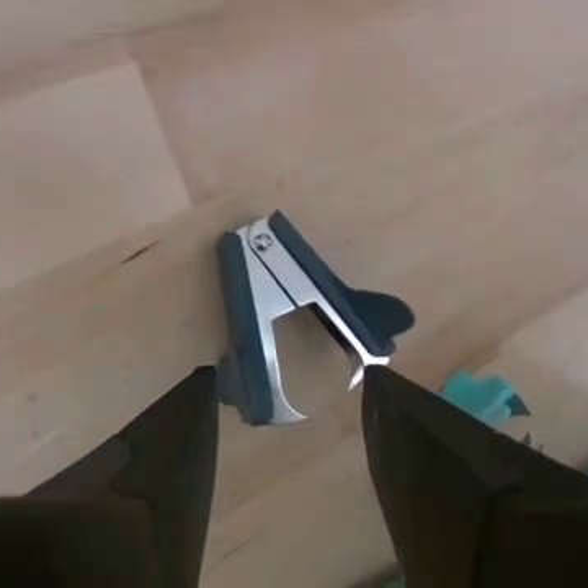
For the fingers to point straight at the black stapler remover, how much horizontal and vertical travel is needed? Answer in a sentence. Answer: For the TCP to aim directly at the black stapler remover, the required in-plane correction is 0.2 cm left and 1.0 cm up.
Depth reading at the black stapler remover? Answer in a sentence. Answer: The camera is separated from the black stapler remover by 14.3 cm.
